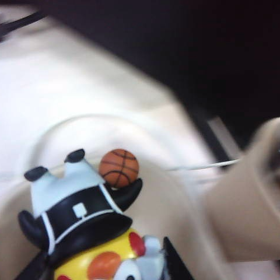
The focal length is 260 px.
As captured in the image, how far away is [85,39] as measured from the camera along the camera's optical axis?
0.20m

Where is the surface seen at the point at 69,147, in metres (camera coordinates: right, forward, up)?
(-0.054, 0.205, -0.006)

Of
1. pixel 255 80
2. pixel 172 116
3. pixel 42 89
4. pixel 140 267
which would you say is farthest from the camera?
pixel 172 116

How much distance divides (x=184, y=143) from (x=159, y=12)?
11.8 cm

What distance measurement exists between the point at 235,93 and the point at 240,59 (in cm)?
2.5

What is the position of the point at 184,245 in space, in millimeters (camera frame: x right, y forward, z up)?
(26, 155, -61)

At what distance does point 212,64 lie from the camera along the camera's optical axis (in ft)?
0.54

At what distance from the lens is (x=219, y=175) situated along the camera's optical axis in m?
0.23

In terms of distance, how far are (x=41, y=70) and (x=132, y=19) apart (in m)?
0.11

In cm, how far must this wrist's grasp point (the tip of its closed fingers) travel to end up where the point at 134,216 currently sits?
8.3

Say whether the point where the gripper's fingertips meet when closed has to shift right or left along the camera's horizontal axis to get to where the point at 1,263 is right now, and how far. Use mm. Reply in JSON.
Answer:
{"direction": "left", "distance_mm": 51}

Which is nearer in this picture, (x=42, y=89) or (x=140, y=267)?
(x=140, y=267)

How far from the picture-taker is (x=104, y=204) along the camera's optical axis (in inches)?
3.50

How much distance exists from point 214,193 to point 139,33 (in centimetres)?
11.4

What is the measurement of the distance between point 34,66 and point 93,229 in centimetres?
19.6

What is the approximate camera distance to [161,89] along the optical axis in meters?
0.27

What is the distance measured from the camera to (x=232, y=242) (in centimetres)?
16.3

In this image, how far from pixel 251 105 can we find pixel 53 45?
7.43 inches

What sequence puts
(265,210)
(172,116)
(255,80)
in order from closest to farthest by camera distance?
(265,210), (255,80), (172,116)

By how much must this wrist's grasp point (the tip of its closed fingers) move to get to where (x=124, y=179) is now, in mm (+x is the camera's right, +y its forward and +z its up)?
(5, 3, 22)

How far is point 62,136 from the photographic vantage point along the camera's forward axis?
0.681ft

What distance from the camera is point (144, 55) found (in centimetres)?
18.4

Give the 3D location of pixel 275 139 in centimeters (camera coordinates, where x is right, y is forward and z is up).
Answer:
(7.3, 14.6, 0.0)

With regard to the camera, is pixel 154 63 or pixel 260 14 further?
pixel 154 63

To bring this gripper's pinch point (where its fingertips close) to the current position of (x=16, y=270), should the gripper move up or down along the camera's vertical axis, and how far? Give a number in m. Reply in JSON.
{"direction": "down", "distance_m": 0.025}

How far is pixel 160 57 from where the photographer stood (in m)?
0.18

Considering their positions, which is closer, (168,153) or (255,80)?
(255,80)
